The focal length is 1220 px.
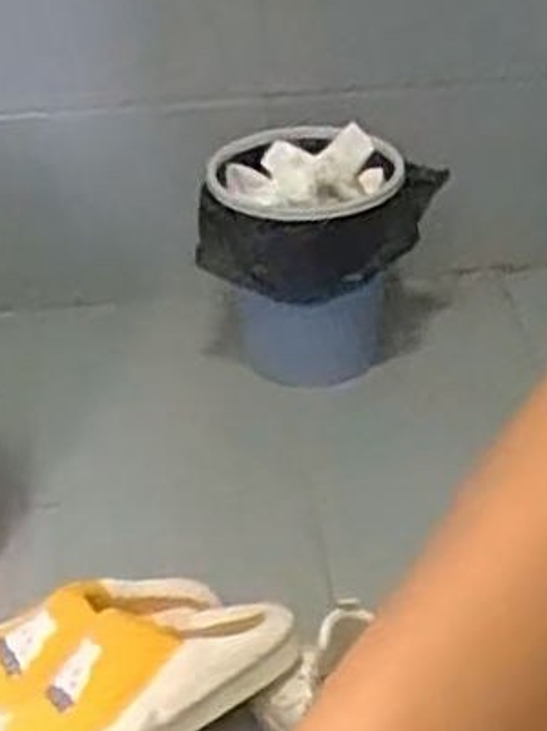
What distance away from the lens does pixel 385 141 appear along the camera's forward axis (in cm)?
133.9

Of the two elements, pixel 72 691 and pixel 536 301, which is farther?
pixel 536 301

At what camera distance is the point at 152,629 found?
3.076 ft

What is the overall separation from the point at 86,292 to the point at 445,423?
19.27 inches

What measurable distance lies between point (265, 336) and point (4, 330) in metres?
0.334

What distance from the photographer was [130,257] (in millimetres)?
1502

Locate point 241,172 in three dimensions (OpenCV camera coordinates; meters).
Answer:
(-0.034, -0.208, 1.323)

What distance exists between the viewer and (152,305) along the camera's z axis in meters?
1.564

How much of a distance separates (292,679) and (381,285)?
542mm

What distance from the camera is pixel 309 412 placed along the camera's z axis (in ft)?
4.752

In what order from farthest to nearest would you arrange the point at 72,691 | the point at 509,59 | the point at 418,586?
1. the point at 509,59
2. the point at 72,691
3. the point at 418,586

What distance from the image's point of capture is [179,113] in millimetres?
1411

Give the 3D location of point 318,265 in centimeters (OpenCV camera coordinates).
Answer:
(4.8, -10.6, 129.3)

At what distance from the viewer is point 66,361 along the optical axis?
152.4cm

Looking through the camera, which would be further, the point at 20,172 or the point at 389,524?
the point at 389,524

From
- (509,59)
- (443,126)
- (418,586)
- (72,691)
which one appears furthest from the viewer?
(509,59)

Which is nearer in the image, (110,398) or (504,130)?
(504,130)

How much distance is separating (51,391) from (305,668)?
664 mm

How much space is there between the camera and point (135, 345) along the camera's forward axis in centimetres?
157.9

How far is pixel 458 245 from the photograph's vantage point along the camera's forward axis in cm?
142.7

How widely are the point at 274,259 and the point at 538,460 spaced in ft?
3.245

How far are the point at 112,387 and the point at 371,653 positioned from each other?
1.310m

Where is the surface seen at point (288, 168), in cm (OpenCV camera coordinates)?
(1.8, -21.7, 135.1)
